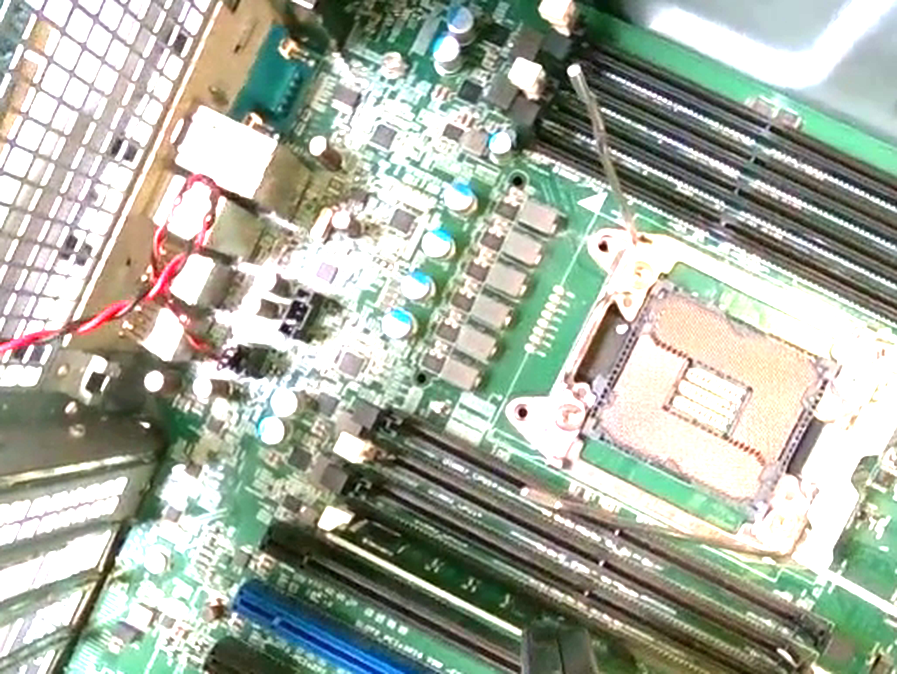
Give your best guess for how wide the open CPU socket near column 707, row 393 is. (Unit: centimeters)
8.6 centimeters wide.
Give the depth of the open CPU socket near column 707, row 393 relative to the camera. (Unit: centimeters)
20.5 centimeters.
